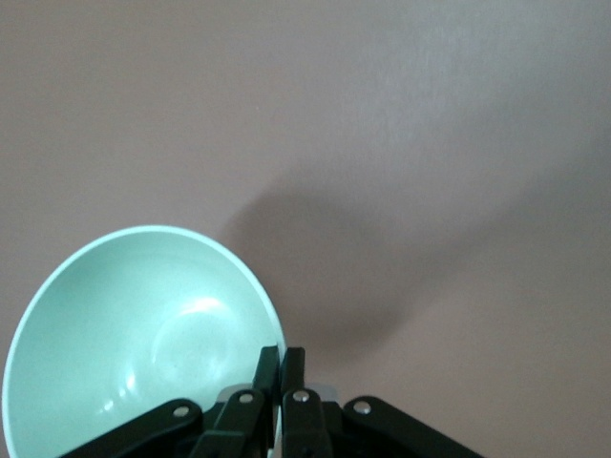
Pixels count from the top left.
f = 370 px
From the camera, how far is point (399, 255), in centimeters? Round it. Roughly 26 centimeters.
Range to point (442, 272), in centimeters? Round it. I'd say 26 centimeters.
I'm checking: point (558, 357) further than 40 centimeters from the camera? no
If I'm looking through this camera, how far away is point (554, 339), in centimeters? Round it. About 25 centimeters.
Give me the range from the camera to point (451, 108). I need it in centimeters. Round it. It's roughly 25 centimeters from the lens.
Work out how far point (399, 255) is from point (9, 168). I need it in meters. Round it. That's roughly 0.31 meters.
